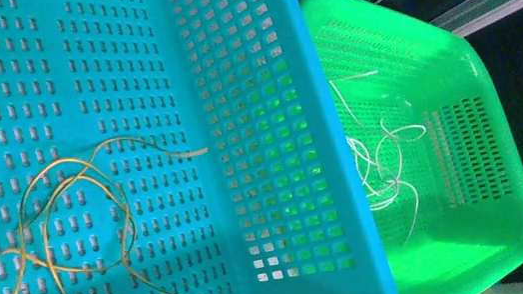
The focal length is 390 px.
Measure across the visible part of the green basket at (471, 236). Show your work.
Actual span ≈ 26.1 cm
Opposite edges: (385, 9), (481, 290)
Apparent span = √((481 - 385)² + (290 - 9)²) = 297 px
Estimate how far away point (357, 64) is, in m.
0.417
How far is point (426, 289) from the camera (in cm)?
31.7
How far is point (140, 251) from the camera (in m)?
0.261
